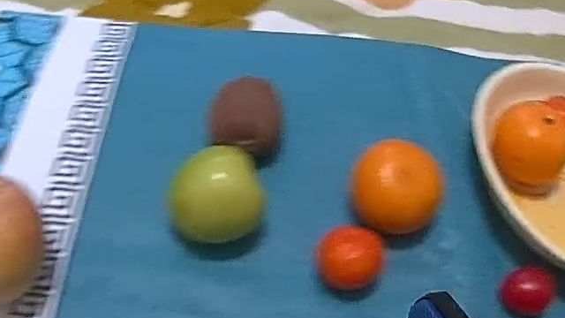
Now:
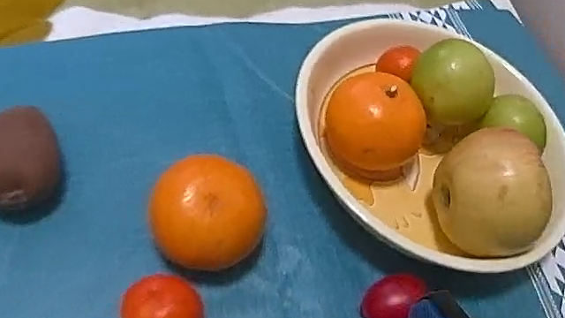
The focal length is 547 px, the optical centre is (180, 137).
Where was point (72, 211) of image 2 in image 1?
[283, 168]
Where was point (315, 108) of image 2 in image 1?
[489, 124]
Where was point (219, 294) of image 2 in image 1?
[393, 255]
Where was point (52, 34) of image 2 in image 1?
[258, 29]
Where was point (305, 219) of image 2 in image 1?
[466, 212]
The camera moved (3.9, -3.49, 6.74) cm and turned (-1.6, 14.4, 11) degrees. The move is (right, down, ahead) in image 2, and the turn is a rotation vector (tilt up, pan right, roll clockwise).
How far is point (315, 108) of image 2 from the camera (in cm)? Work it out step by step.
Match in image 1: (489, 124)
Lens distortion: too large to triangulate
Depth by eye: about 32.3 cm
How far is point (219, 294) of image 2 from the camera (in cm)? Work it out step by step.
Match in image 1: (393, 255)
Lens distortion: too large to triangulate
Depth by eye: about 26.8 cm
